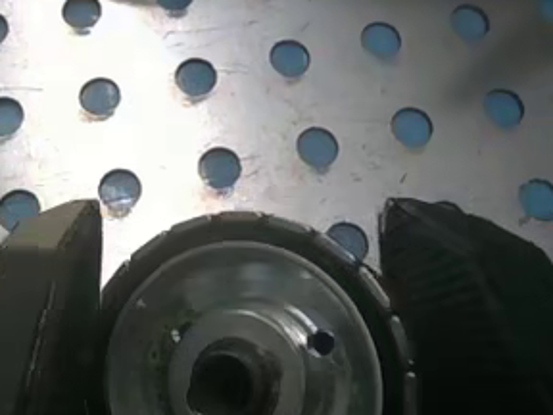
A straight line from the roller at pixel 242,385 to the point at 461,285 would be 2.7 cm long.
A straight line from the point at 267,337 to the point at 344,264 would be 1.4 cm long.
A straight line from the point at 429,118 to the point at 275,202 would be 2.8 cm long.
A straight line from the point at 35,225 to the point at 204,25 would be 4.2 cm long.
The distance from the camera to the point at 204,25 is 11.8 cm.
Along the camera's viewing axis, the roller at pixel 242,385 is 8.8 cm out.
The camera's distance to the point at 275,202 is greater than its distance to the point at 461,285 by 2.4 cm.
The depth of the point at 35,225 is 10.0 cm.
